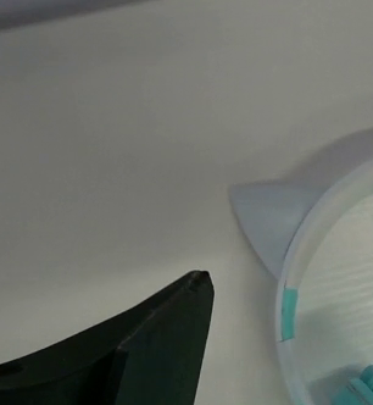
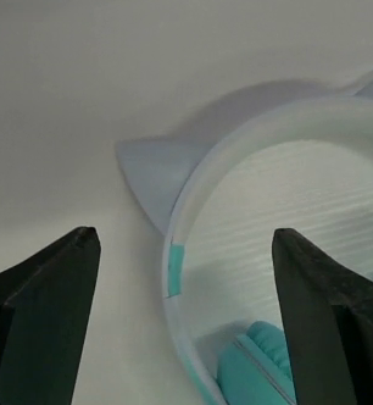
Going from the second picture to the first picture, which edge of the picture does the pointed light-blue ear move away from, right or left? left
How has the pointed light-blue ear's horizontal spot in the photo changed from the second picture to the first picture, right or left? right
